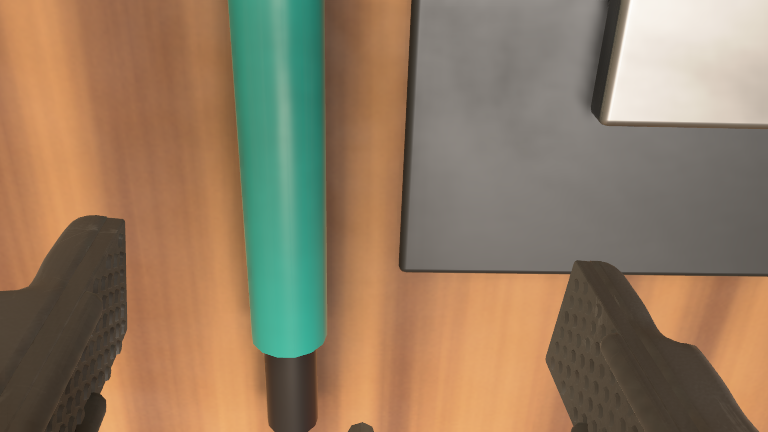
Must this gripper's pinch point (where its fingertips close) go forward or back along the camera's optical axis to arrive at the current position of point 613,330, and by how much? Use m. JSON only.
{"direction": "back", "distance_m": 0.023}

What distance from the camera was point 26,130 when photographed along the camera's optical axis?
0.237m

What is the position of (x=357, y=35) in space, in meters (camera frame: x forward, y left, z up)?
(0.225, 0.008, 0.057)

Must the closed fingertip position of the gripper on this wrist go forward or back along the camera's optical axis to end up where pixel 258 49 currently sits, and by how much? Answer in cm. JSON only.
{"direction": "forward", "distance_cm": 4.4}

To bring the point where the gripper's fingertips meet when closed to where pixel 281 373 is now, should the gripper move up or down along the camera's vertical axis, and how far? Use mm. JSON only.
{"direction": "down", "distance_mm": 41}

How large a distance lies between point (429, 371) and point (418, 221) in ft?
0.235

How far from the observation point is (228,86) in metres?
0.232

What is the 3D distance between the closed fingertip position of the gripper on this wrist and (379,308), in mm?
120

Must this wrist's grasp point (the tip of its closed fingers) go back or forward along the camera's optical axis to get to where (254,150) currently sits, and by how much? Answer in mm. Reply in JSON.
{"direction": "forward", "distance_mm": 60}

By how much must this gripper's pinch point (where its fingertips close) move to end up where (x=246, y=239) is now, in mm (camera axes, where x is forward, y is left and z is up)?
(81, 39, 9)

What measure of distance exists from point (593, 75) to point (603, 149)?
27mm

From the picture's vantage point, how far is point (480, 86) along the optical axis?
232 mm

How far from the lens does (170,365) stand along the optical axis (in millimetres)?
286

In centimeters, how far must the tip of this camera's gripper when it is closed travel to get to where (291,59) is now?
7.9

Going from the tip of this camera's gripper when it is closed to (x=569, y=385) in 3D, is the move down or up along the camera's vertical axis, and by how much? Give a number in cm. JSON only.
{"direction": "down", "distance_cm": 1.9}

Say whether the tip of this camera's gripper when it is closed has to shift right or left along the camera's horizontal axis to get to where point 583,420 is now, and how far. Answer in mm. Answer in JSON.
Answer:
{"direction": "right", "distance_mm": 47}

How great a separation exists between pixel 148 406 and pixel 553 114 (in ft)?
0.655

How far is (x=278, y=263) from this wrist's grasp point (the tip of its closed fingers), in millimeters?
82

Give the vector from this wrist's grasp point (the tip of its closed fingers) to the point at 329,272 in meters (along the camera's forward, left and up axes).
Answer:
(0.110, 0.013, -0.004)

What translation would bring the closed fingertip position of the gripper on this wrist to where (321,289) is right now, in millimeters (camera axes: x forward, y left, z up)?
(91, 14, -8)
